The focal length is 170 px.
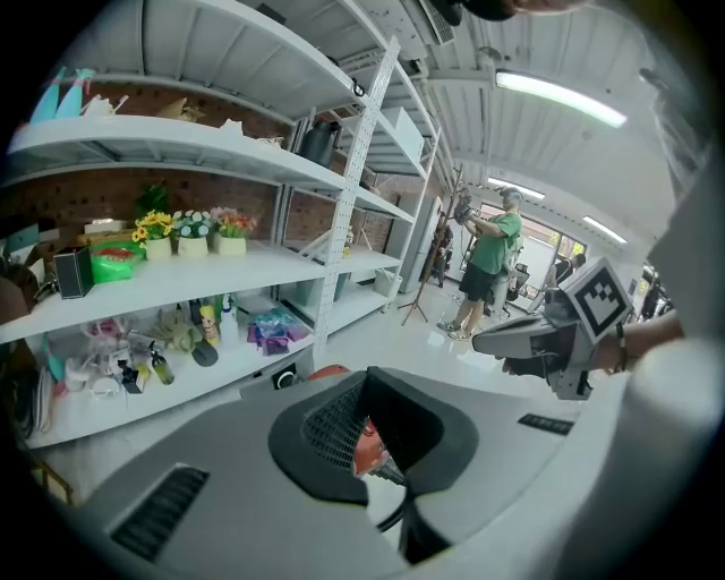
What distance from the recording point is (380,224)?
2294 mm

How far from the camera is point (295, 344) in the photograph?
33.81 inches

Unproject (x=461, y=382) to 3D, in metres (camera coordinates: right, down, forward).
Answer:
(0.762, 0.733, 1.138)

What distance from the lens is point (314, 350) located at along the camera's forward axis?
101.1cm

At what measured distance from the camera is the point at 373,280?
8.772 feet

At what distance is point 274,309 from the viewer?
0.97 metres

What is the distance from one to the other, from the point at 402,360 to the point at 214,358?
118.0 cm

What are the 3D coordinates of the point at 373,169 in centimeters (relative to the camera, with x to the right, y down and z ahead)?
(9.6, -121.6, 154.4)

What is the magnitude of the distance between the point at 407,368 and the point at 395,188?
7.496 feet

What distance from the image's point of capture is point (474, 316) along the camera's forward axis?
67.61 inches

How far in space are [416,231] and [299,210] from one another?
160.9cm

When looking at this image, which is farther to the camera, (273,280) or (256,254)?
(256,254)

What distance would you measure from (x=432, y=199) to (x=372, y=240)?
993 mm

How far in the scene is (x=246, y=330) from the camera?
2.694 ft

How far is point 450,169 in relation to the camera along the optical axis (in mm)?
2854

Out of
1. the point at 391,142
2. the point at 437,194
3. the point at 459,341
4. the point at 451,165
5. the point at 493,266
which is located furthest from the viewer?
the point at 437,194

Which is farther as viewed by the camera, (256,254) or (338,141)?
(256,254)

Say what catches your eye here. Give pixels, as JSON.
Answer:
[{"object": "red vacuum", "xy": [365, 449]}]
